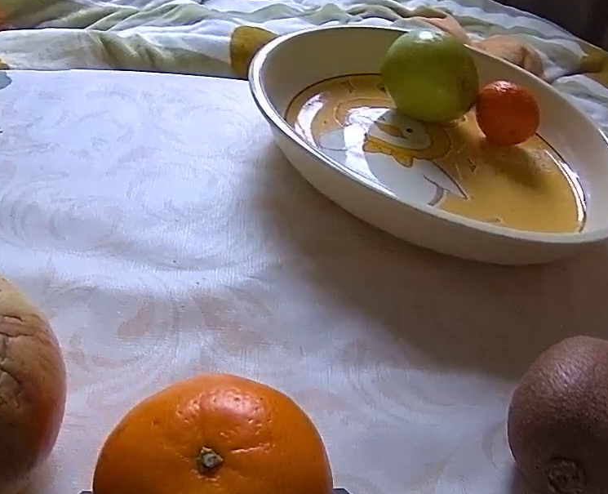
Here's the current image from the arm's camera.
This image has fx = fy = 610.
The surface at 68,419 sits 17 centimetres from the camera.
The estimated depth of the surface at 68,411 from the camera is 17 centimetres.
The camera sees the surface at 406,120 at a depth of 33 centimetres.
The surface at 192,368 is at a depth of 19 centimetres.
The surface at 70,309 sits 20 centimetres from the camera.
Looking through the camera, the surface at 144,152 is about 28 centimetres away.
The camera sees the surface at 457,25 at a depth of 91 centimetres.
